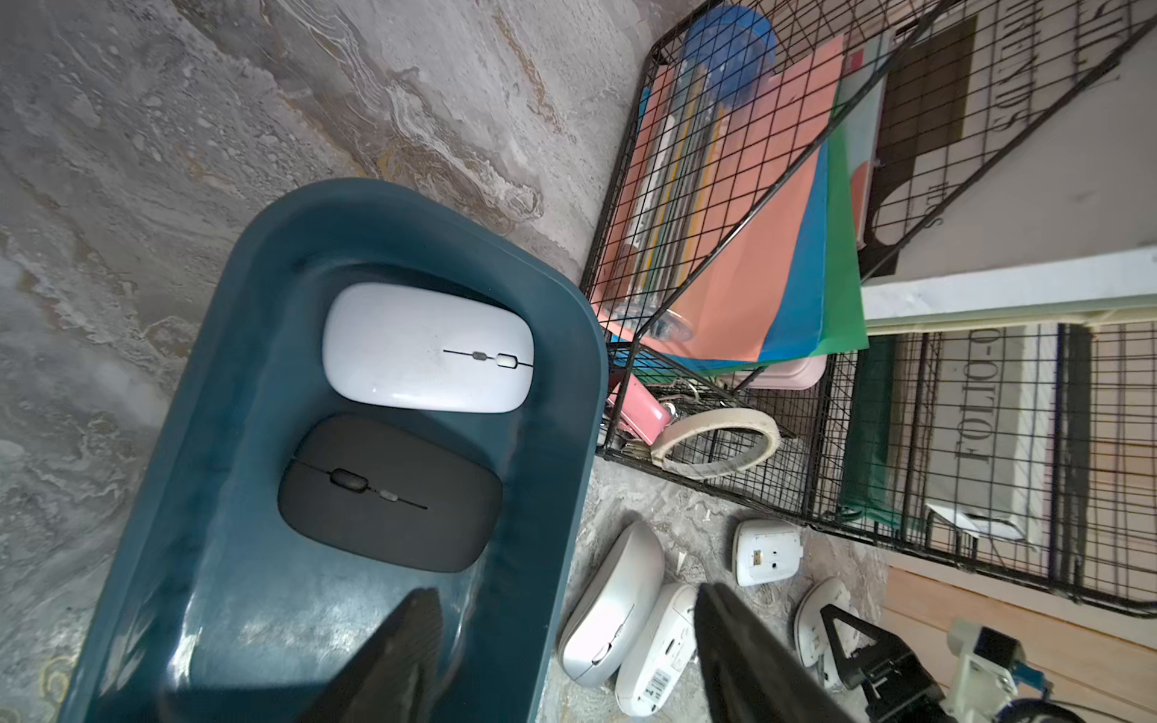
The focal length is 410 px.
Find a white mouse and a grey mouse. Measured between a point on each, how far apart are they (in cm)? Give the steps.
White mouse: at (416, 347), depth ≈ 19.9 cm
Grey mouse: at (383, 495), depth ≈ 19.1 cm
Difference in the image plane ≈ 6.6 cm
Depth difference = 19.9 − 19.1 = 0.8 cm
Straight-line distance = √(difference in the image plane² + depth difference²) = √(6.6² + 0.8²) = 6.6 cm
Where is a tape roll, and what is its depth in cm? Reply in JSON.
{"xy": [741, 417], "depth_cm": 26.3}
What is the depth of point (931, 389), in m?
0.278
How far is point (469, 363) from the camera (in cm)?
21.2
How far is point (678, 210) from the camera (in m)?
0.289
